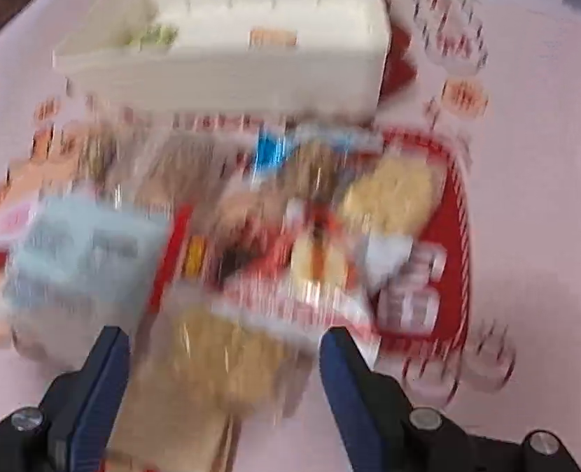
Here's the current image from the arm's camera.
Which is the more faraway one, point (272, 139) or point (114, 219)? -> point (272, 139)
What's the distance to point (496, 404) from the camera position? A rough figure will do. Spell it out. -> ten inches
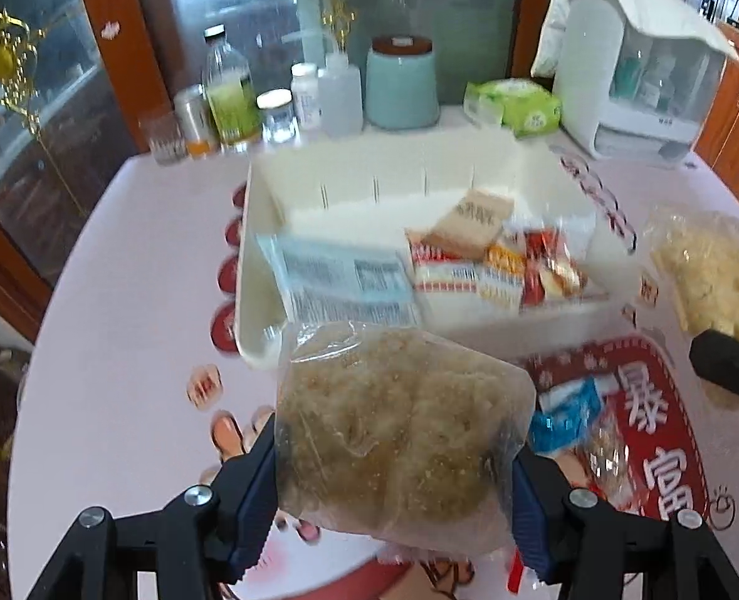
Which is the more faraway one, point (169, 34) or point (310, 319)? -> point (169, 34)
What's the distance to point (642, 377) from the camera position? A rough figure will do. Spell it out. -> twelve inches
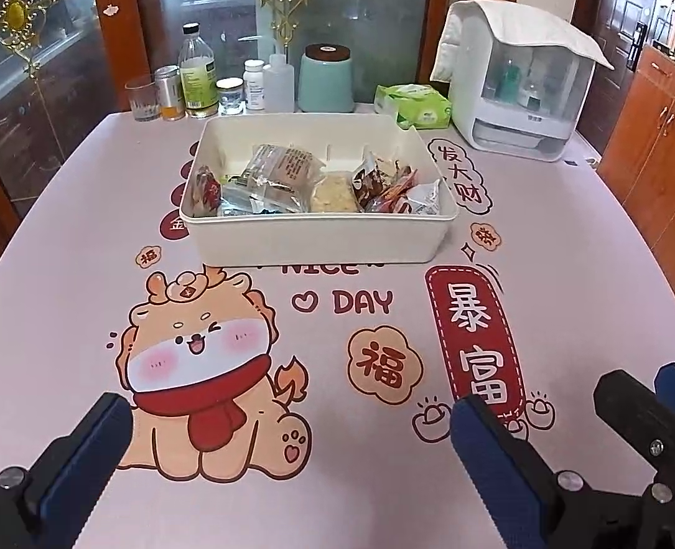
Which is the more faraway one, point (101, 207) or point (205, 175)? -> point (101, 207)
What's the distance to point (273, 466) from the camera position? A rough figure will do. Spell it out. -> twelve inches
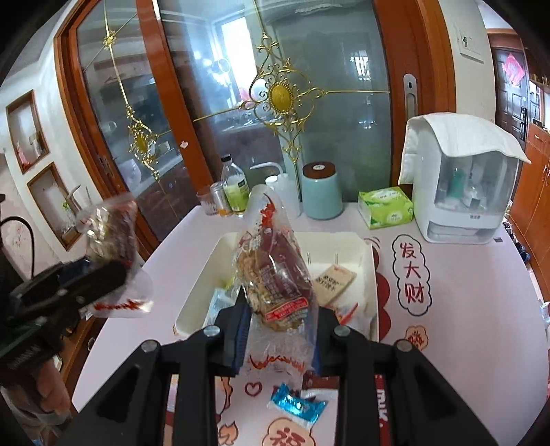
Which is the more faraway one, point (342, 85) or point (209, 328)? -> point (342, 85)
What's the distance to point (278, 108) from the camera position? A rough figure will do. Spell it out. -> twenty inches
